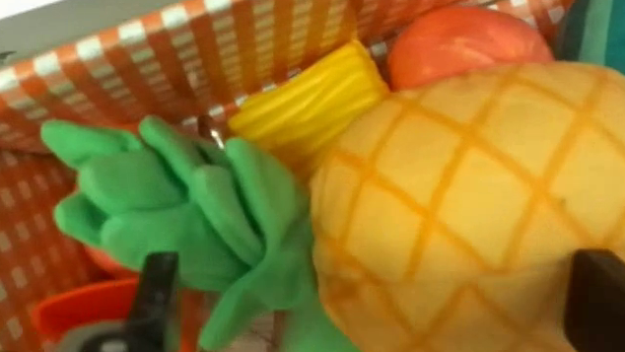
closer one (the red toy near (467, 38), the point at (602, 333)): point at (602, 333)
closer one (the point at (605, 13), the point at (270, 275)): point at (270, 275)
line length the red toy near (467, 38) to the point at (616, 210) (centimetres): 8.6
